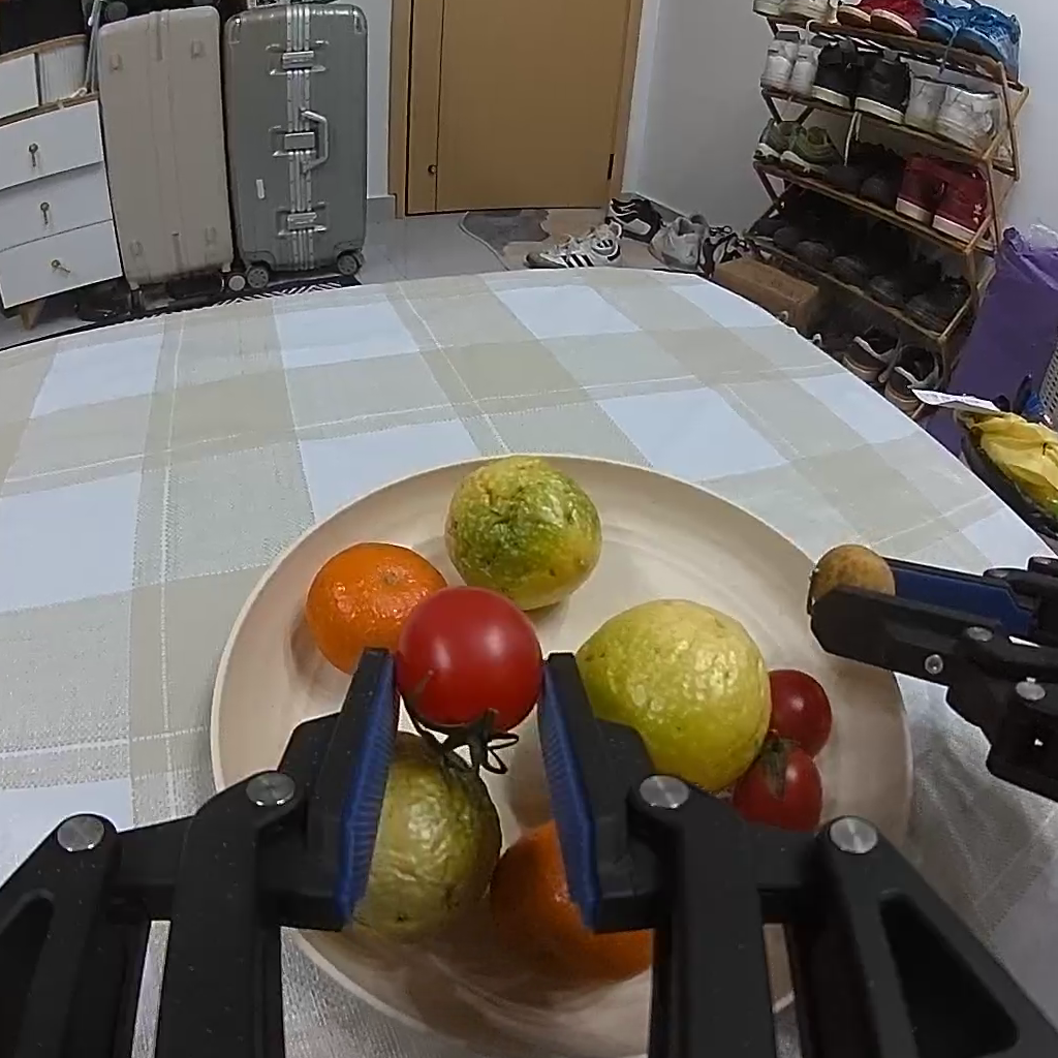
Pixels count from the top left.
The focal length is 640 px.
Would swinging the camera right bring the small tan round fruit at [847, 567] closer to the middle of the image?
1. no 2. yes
2.

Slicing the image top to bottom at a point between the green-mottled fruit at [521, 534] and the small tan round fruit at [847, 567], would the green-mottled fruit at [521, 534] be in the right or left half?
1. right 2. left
2.

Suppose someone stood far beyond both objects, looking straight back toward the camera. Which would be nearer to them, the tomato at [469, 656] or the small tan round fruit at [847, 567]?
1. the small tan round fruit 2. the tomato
1.

